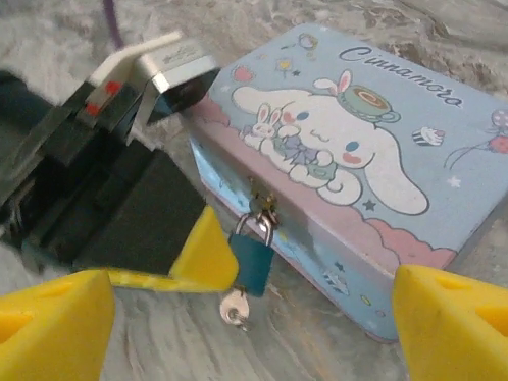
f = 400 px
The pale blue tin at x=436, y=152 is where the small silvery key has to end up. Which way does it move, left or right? Right
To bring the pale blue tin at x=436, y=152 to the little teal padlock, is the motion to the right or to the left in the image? Left
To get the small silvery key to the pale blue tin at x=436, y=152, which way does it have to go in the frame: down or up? Up
